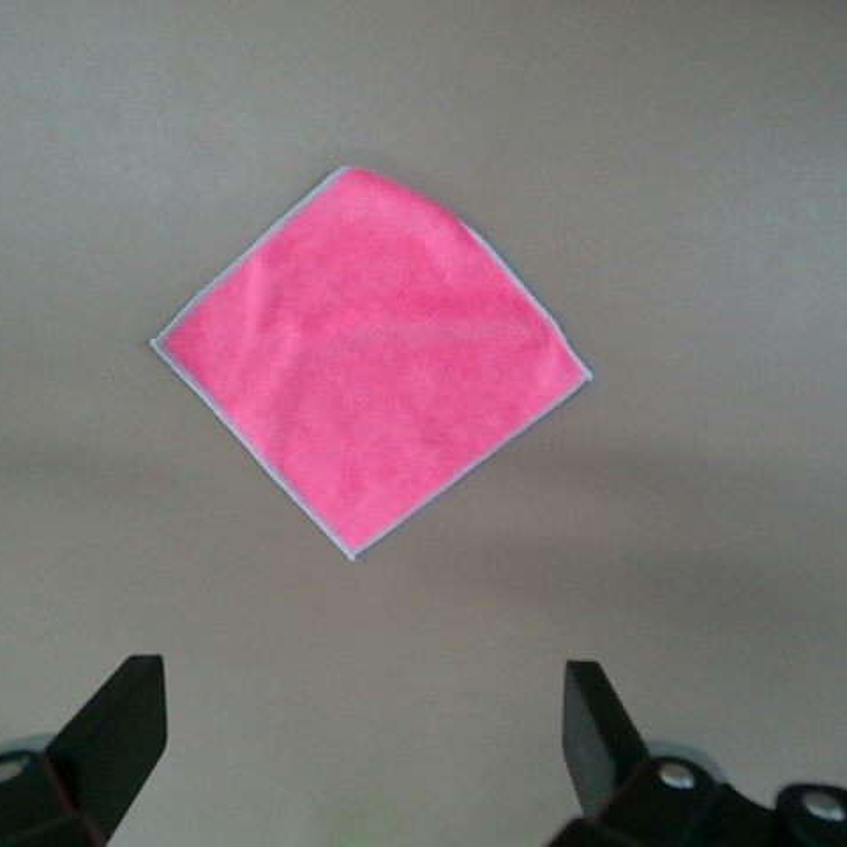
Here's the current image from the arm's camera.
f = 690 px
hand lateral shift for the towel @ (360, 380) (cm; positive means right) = -2.7
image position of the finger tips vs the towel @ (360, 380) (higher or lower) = lower
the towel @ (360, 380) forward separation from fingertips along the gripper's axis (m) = 0.364
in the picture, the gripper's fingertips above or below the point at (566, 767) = above
